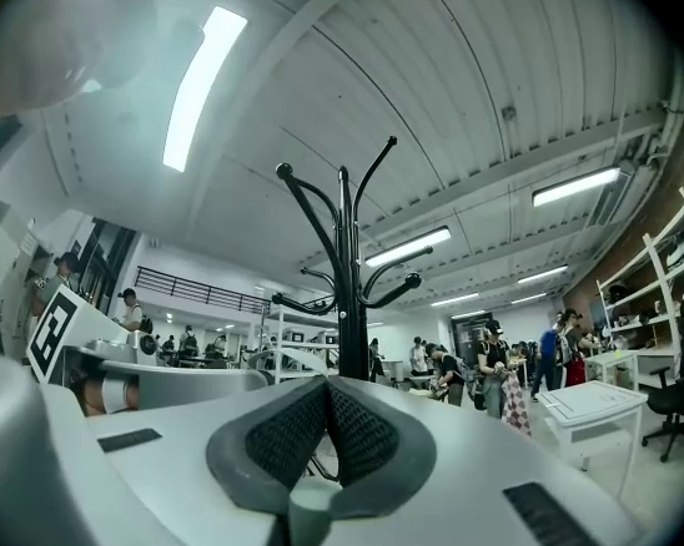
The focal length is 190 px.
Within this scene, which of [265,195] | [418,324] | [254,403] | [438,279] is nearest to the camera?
[254,403]

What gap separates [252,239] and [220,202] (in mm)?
837

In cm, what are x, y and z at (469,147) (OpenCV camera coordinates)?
(119.5, -116.4, 141.4)

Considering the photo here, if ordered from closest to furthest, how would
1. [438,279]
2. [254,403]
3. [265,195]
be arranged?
[254,403], [265,195], [438,279]

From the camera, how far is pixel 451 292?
4451mm

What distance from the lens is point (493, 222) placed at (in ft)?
7.515

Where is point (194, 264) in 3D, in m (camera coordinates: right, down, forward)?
(-3.969, -0.267, 4.227)

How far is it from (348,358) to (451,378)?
9.475 feet

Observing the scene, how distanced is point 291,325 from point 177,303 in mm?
3665

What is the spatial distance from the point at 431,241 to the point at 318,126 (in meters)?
1.677

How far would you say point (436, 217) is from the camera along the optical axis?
7.506ft

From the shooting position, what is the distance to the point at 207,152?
1.198 meters

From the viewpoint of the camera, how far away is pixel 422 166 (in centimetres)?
166.8

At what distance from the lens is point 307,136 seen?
1392 mm

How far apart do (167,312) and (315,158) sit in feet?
17.085

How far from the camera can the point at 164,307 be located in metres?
3.630

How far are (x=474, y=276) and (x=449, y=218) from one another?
220.7 centimetres

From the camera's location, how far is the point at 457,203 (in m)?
1.826

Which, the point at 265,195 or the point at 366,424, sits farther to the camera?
the point at 265,195

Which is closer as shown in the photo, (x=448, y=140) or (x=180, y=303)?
(x=448, y=140)

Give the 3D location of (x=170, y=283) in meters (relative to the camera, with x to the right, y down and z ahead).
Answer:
(-4.524, 0.225, 3.855)

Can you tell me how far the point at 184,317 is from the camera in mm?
3924

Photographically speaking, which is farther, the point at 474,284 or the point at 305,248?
the point at 474,284
